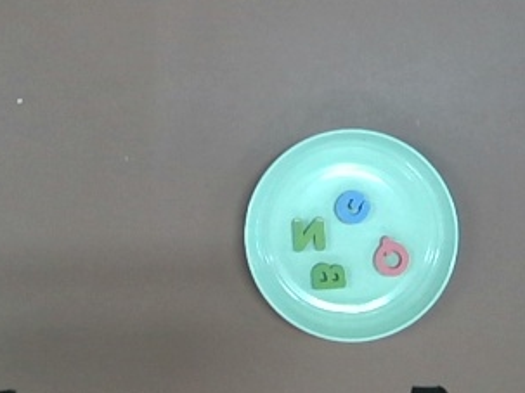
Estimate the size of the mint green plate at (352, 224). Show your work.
Actual size ~ 19.8 cm
Edges: (350, 130), (350, 341)
Size in pixels = 341 - 130 = 211 px
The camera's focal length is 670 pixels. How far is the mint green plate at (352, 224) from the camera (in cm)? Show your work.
Distance = focal length * actual size / size in pixels = 670 * 19.8 / 211 = 62.9 cm
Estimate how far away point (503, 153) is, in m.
0.645
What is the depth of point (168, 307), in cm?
65.3
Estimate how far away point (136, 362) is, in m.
0.654
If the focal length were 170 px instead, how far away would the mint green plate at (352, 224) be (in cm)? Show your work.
Distance = focal length * actual size / size in pixels = 170 * 19.8 / 211 = 16.0 cm
